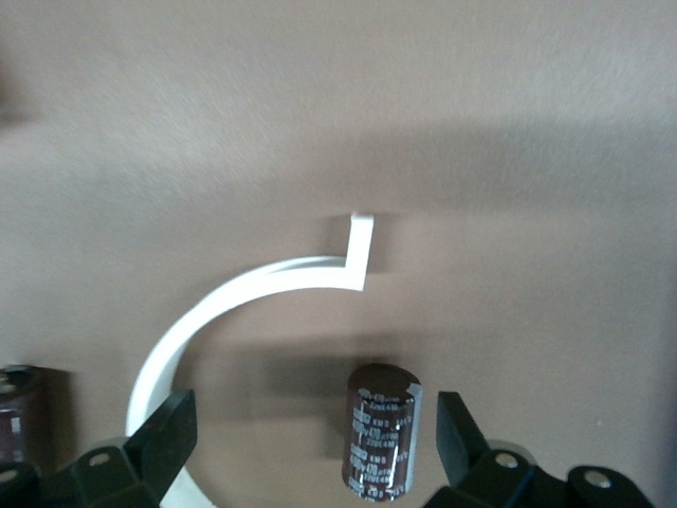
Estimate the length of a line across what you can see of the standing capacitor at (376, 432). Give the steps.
Physical size ≈ 2.8 cm
Endpoints: (346, 431), (417, 435)
Size in the image = sqrt((417 - 346)^2 + (435 - 431)^2) = 71 px
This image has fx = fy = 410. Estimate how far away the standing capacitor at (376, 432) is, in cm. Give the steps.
Depth = focal length * physical size / size in the image = 410 * 2.8 / 71 = 16.2 cm
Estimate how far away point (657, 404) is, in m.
0.18
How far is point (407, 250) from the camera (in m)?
0.17
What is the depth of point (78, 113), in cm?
15.7
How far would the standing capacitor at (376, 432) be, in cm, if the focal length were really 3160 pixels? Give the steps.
Depth = focal length * physical size / size in the image = 3160 * 2.8 / 71 = 124.6 cm
